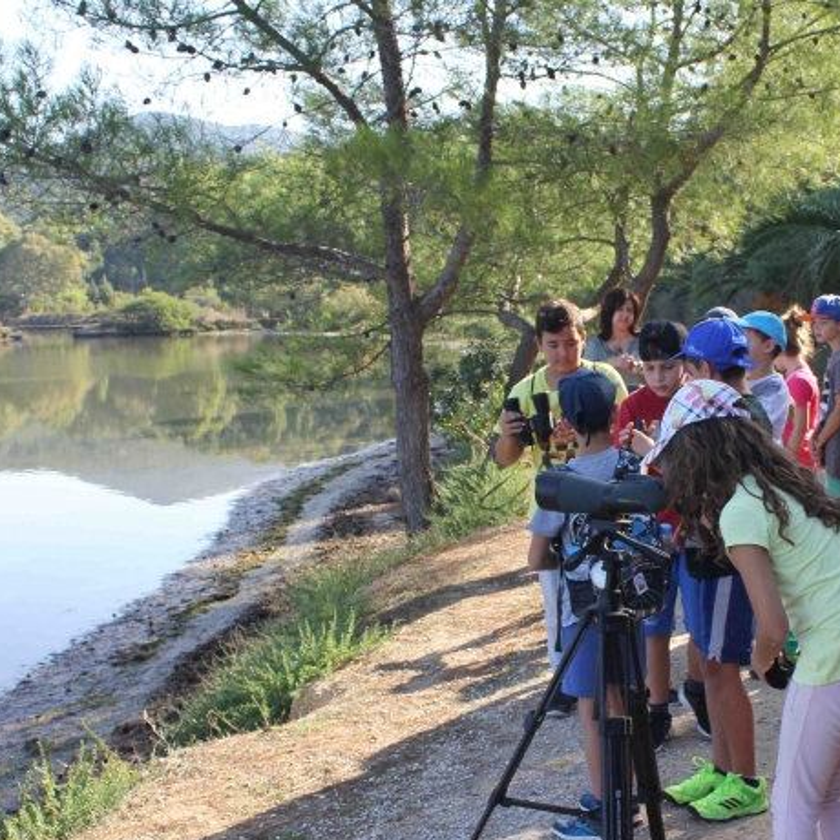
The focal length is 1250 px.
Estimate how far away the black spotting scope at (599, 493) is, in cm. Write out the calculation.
Opposite edges: (534, 491), (667, 498)
Real size ~ 33.7 cm
Size in pixels = sqrt((667 - 534)**2 + (498 - 491)**2) = 133 px
Depth = focal length * real size / size in pixels = 1250 * 33.7 / 133 = 316.7 cm
